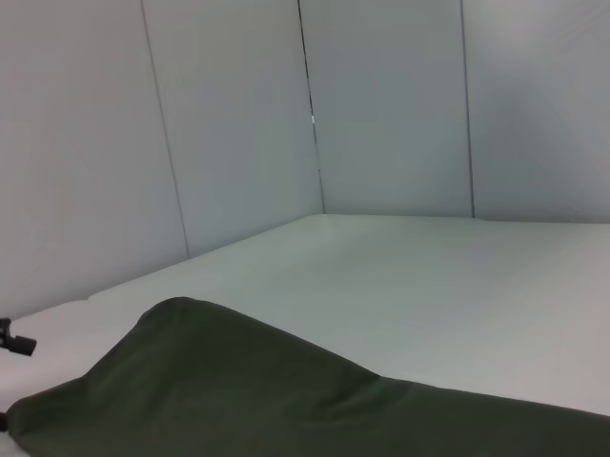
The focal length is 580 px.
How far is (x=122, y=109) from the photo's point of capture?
1002 millimetres

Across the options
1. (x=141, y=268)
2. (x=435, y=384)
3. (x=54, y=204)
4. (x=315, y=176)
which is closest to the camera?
(x=435, y=384)

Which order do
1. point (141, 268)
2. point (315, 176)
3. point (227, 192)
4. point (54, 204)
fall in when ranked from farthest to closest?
point (315, 176) → point (227, 192) → point (141, 268) → point (54, 204)

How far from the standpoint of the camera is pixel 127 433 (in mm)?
487

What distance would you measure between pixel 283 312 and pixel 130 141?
1.565 feet

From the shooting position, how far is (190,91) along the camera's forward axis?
1.099 metres

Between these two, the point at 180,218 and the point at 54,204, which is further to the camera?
the point at 180,218

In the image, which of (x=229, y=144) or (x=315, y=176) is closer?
(x=229, y=144)

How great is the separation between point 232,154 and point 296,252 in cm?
28.1

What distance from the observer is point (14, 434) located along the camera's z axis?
507 mm

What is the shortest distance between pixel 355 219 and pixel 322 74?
329mm

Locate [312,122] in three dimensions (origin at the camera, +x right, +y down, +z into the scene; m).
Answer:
(0.004, -0.251, 1.338)

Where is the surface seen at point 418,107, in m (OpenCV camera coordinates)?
(0.210, -0.239, 1.118)

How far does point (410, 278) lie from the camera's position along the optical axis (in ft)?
2.622

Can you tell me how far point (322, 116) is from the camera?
4.288 feet

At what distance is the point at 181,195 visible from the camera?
3.612 feet

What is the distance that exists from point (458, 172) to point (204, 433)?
2.525 feet

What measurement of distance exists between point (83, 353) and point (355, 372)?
0.348m

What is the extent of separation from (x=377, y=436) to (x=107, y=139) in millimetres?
745

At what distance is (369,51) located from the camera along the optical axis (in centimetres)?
117.2

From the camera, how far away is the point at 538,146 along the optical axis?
0.971 meters

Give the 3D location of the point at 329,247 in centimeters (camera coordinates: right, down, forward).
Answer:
(3.4, 3.0, 103.7)
